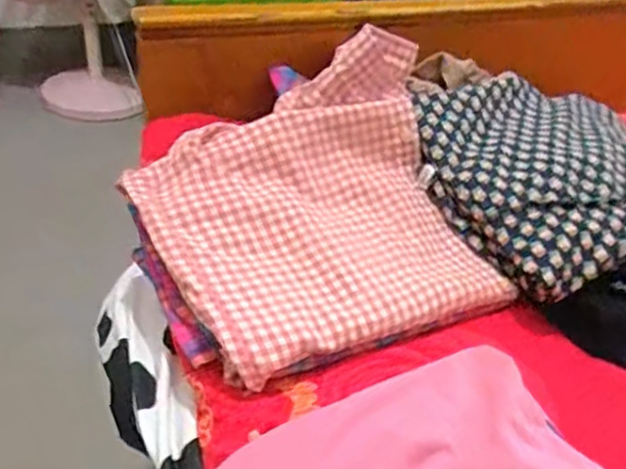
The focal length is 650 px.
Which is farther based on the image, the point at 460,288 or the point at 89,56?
the point at 89,56

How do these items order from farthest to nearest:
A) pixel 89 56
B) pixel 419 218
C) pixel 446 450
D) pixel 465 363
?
pixel 89 56, pixel 419 218, pixel 465 363, pixel 446 450

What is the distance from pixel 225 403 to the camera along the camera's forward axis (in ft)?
1.53

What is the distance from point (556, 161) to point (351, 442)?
1.128 ft

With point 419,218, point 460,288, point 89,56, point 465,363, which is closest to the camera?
point 465,363

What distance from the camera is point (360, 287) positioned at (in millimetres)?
522

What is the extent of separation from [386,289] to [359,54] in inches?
8.98

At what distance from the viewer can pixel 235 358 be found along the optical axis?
45.0cm

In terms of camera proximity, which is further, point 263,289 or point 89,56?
point 89,56

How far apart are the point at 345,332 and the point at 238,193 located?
153 mm

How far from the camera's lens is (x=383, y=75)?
65.1cm

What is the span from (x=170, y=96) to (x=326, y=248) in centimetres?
26.0

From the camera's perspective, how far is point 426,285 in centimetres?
54.1

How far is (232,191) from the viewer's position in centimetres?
55.3

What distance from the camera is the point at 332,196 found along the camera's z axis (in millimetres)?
598

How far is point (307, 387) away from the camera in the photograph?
1.573 ft

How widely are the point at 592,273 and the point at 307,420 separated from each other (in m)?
0.28

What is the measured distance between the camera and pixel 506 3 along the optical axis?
757 mm

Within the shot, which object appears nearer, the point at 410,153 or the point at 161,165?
the point at 161,165

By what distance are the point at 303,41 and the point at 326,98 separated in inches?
3.38

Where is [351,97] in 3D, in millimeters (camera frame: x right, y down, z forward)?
(37, -132, 638)

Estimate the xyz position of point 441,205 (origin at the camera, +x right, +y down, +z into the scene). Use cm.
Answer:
(12.2, -2.7, 62.2)

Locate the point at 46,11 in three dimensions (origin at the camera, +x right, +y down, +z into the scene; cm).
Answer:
(-77.5, -64.5, 196.2)
